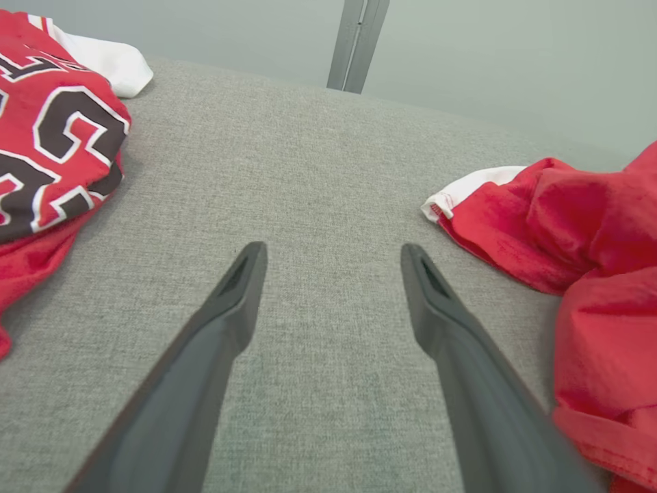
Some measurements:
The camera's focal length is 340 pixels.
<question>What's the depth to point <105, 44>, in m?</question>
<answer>I'd say 0.258 m.</answer>
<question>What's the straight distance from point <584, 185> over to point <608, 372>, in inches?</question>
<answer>Approximately 3.7 in.</answer>
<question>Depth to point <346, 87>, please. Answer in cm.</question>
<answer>The depth is 65.6 cm.</answer>
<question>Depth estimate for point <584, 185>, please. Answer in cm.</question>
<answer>17.6 cm from the camera.</answer>
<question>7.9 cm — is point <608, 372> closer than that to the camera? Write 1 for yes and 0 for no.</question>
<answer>0</answer>
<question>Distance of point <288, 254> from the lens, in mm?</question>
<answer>About 183 mm.</answer>
